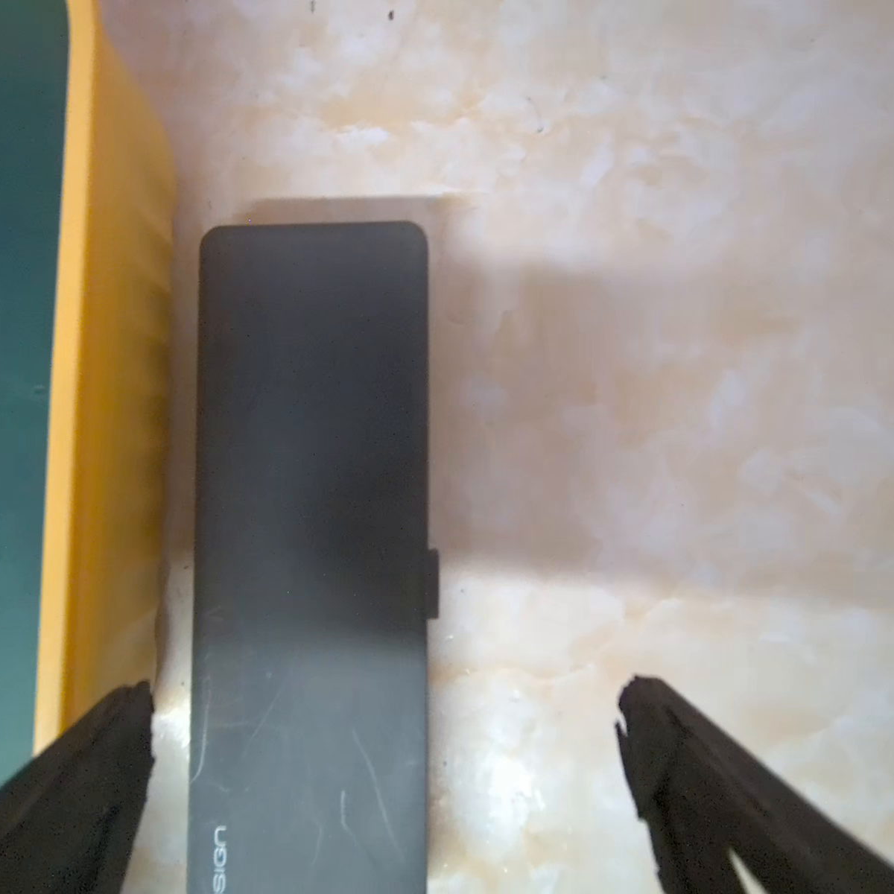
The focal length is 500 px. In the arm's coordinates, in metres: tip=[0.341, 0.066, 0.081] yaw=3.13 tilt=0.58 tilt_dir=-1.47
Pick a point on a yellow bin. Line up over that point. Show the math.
Yellow bin: at (100, 572)
Spot straight below the gripper: (396, 651)
Offset right in the picture ~ -0.069 m
Offset up in the picture ~ 0.023 m
Picture right, in the arm's axes = (cos(yaw), sin(yaw)) = (cos(3.13), sin(3.13)) = (-1.000, 0.012)
Picture up, in the arm's axes = (-sin(yaw), cos(yaw)) = (-0.012, -1.000)
Move = offset right * picture right + offset up * picture up = -0.069 * (-1.000, 0.012) + 0.023 * (-0.012, -1.000) = (0.069, -0.024) m
Goal = tip + move = (0.341, 0.066) + (0.069, -0.024) = (0.410, 0.042) m
Distance to move = sqrt(0.069**2 + (-0.024)**2) = 0.073 m
Already lined up (within 0.02 m)? 0.073 >= 0.02, so no
